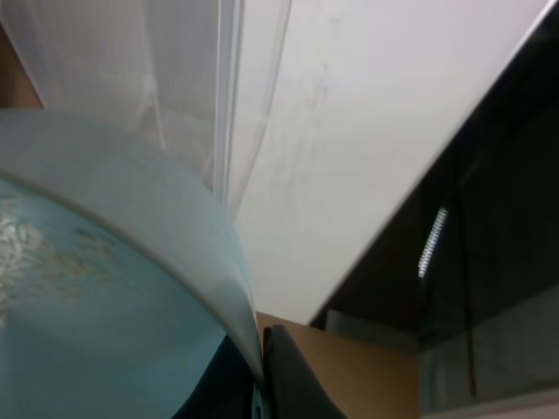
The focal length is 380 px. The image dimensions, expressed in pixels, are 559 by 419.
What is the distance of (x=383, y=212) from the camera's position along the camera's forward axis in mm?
758

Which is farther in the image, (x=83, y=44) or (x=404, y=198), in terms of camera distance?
(x=404, y=198)

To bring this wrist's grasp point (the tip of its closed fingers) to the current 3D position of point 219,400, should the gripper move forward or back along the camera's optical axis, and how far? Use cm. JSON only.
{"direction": "back", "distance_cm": 3.7}

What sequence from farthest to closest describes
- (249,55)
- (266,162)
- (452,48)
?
(266,162) → (249,55) → (452,48)

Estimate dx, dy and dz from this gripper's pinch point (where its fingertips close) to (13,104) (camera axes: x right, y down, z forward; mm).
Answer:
(-111, -81, 64)

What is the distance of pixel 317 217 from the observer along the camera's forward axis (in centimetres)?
81.4

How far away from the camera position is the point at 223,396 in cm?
6.0

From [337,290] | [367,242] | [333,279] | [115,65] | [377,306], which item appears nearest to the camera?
[115,65]

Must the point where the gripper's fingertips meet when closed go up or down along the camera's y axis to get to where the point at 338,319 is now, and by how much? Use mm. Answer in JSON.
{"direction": "down", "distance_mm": 356}

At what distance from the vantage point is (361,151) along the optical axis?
0.640 metres

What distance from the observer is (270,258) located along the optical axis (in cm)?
99.9

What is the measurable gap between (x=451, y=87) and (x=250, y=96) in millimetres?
285

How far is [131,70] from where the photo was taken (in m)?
0.261

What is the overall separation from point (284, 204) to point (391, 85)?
34.2cm

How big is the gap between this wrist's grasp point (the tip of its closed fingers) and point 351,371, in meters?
1.344

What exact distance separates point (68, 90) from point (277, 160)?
0.509 meters

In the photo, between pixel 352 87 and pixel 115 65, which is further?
pixel 352 87

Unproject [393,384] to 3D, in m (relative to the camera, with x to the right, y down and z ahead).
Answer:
(0.385, 0.596, 1.301)

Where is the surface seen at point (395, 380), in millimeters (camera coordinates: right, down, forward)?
(396, 586, 1315)

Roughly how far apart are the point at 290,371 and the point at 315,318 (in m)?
1.308

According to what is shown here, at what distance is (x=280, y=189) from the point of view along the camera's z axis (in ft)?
2.491

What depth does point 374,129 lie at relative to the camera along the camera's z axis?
59.9 centimetres

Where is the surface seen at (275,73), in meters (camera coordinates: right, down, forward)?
(-0.007, -0.197, 0.549)

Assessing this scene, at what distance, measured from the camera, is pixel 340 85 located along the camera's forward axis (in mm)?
546

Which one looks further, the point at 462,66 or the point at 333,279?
the point at 333,279

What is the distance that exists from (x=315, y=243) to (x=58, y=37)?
0.764 meters

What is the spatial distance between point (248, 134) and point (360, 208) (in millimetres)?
272
